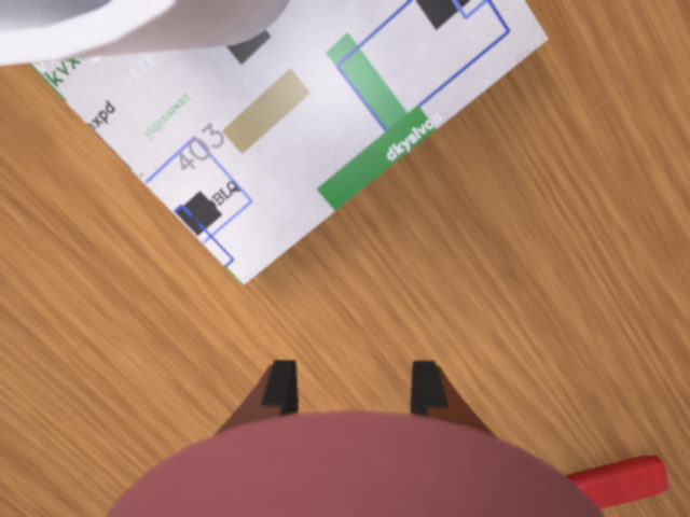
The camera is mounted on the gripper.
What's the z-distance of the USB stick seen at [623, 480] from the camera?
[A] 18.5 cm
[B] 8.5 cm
[A] 18.5 cm
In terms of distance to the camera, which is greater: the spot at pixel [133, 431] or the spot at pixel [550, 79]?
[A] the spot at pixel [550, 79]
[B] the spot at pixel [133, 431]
[B] the spot at pixel [133, 431]
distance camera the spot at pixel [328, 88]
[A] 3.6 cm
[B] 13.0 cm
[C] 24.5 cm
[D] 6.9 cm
[B] 13.0 cm
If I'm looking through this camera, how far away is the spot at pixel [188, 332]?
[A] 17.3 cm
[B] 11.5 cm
[A] 17.3 cm
